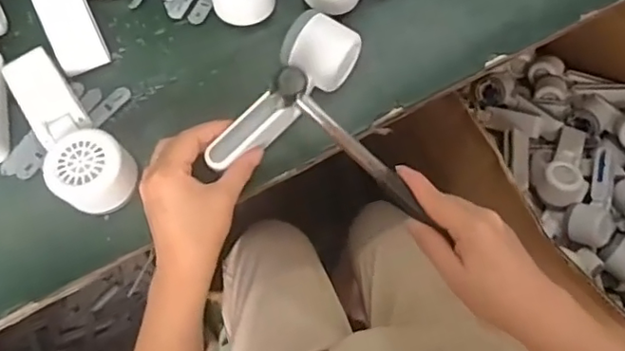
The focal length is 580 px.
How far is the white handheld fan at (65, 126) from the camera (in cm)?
47.6
